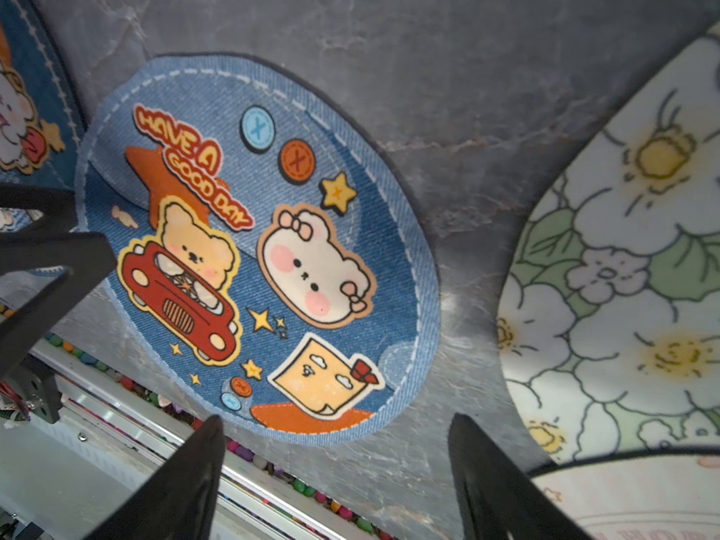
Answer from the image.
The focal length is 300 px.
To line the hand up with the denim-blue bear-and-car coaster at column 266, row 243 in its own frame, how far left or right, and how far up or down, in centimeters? The alignment correction needed for the denim-blue bear-and-car coaster at column 266, row 243 in the end effector's frame is 2.9 centimeters to the left and 4.0 centimeters up.
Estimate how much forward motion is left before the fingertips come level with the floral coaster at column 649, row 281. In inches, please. Depth-wise, along the approach, the floral coaster at column 649, row 281 lies in front of the fingers by 0.5 inches.
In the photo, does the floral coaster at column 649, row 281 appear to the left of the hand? no
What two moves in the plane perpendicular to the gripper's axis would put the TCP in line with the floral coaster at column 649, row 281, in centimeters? The sideways and vertical offset from the gripper's axis to the floral coaster at column 649, row 281 is 9.0 centimeters to the right and 4.5 centimeters up.
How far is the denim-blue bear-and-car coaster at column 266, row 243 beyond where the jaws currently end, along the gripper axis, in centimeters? The fingertips would come level with the denim-blue bear-and-car coaster at column 266, row 243 after a forward move of 5.2 centimeters.
